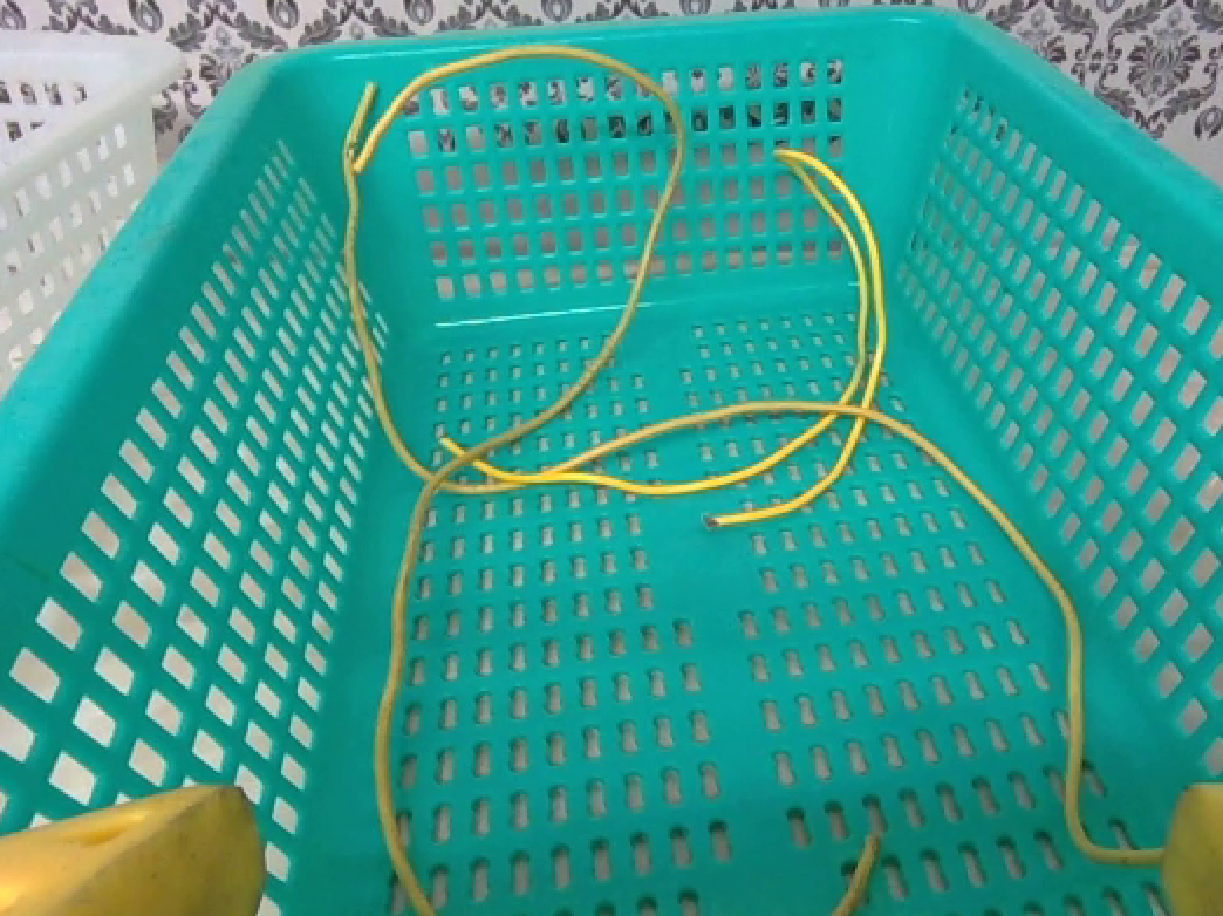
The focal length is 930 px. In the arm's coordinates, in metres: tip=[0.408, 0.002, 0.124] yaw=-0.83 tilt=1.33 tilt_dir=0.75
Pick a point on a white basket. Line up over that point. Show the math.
White basket: at (41, 146)
Going straight down, the gripper lands: below the image
Offset right in the image ≈ -0.186 m
Offset up in the image ≈ 0.208 m
Image right, in the arm's axes = (cos(yaw), sin(yaw)) = (cos(-0.83), sin(-0.83)) = (0.675, -0.738)
Image up, in the arm's axes = (-sin(yaw), cos(yaw)) = (0.738, 0.675)
Move = offset right · image right + offset up · image up = -0.186 · (0.675, -0.738) + 0.208 · (0.738, 0.675) = (0.028, 0.278) m
Goal = tip + move = (0.408, 0.002) + (0.028, 0.278) = (0.436, 0.280) m
Distance to move = √(0.028² + 0.278²) = 0.279 m
Lined up before the move (within 0.02 m)? 0.279 ≥ 0.02, so no
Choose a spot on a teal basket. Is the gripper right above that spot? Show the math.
Teal basket: at (666, 715)
Going straight down, the gripper lands: below the image
Offset right in the image ≈ -0.014 m
Offset up in the image ≈ 0.093 m
Image right, in the arm's axes = (cos(yaw), sin(yaw)) = (cos(-0.83), sin(-0.83)) = (0.675, -0.738)
Image up, in the arm's axes = (-sin(yaw), cos(yaw)) = (0.738, 0.675)
Move = offset right · image right + offset up · image up = -0.014 · (0.675, -0.738) + 0.093 · (0.738, 0.675) = (0.059, 0.073) m
Goal = tip + move = (0.408, 0.002) + (0.059, 0.073) = (0.467, 0.075) m
Distance to move = √(0.059² + 0.073²) = 0.094 m
Lined up (within 0.02 m)? 0.094 ≥ 0.02, so no
